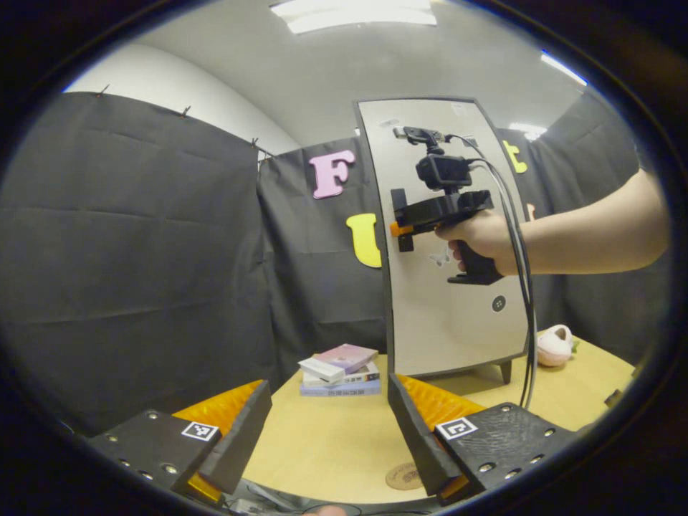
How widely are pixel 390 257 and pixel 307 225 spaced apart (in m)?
0.850

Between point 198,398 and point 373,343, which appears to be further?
point 373,343

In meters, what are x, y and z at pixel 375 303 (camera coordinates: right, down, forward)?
(0.168, 0.272, 1.182)

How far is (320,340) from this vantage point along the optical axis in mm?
1222

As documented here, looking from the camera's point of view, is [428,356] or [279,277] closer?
[428,356]

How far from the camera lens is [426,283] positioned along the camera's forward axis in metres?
0.511

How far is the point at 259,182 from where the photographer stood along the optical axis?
1347mm

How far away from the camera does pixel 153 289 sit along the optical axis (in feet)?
2.156

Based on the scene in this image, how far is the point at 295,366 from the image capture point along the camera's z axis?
1.232m

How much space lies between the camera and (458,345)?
50.5 cm

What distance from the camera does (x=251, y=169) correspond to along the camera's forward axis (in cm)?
129.8

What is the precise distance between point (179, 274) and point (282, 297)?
24.26 inches

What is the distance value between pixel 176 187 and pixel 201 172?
19.2cm

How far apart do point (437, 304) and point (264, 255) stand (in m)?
1.062

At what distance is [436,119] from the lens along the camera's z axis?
0.494 m

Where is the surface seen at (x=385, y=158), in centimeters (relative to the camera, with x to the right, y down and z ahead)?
(11.0, -28.5, 52.1)

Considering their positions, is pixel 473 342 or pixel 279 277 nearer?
pixel 473 342
